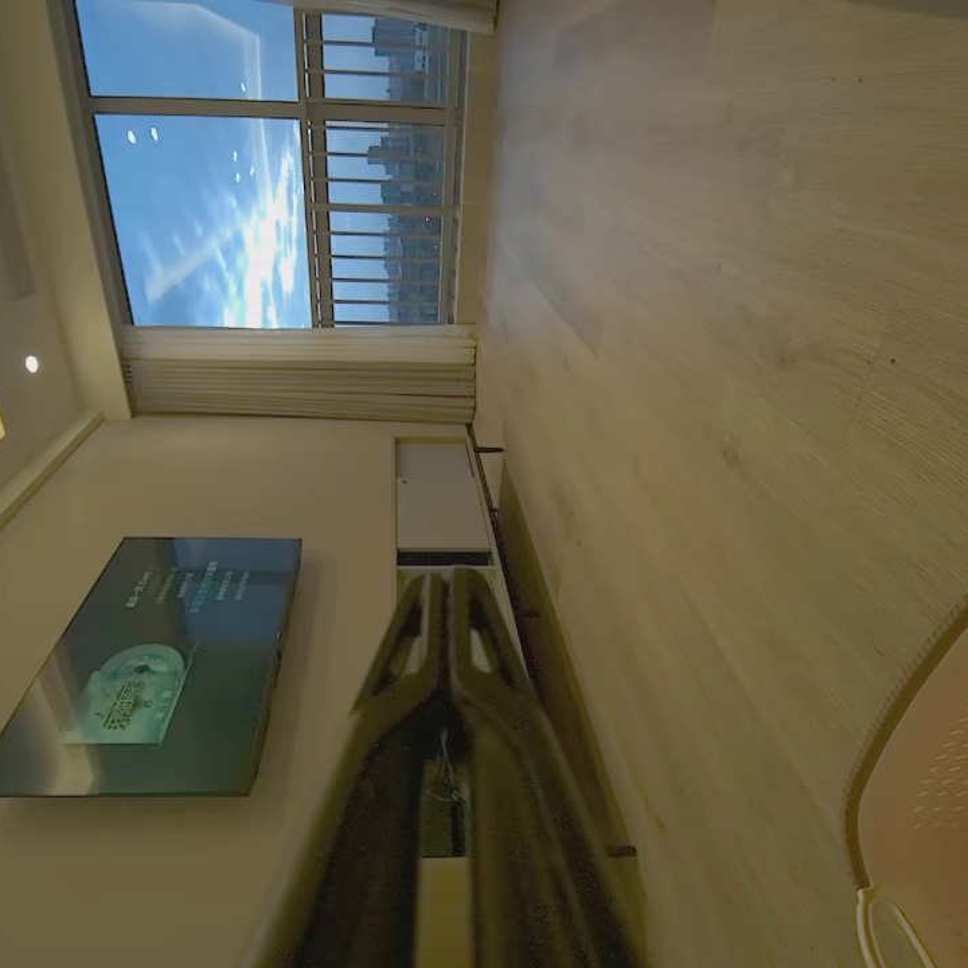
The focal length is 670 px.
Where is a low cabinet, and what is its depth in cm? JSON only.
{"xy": [437, 499], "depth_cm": 250.3}
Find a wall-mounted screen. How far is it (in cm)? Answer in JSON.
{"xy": [147, 666], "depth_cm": 211.1}
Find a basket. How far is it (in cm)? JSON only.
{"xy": [953, 699], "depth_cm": 46.0}
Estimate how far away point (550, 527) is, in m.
2.193
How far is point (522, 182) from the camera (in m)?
2.617
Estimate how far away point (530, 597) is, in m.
2.507
